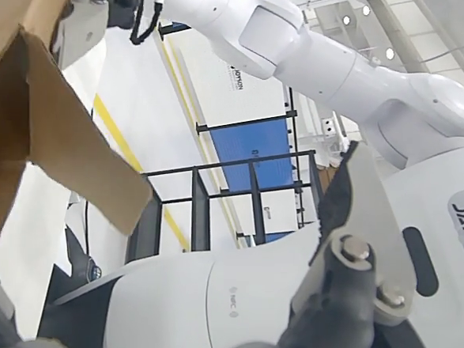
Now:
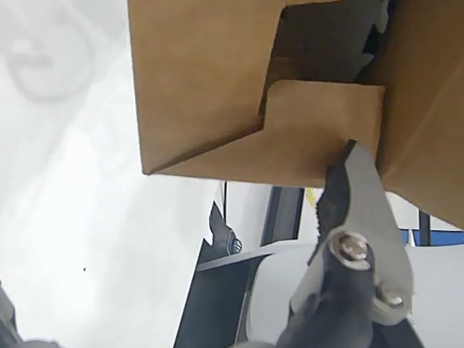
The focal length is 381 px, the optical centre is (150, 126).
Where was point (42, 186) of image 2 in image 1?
out of view
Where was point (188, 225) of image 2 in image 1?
[36, 257]
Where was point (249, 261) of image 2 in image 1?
[107, 284]
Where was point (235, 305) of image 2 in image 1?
[95, 330]
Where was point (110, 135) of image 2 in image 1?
out of view
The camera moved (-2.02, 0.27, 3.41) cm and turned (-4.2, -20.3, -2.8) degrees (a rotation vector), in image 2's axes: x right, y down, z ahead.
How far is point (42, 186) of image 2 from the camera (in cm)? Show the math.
Match in image 1: out of view, so can't triangulate
Depth: about 27.2 cm
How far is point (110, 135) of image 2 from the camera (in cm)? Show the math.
Match in image 1: out of view, so can't triangulate
Depth: about 33.5 cm
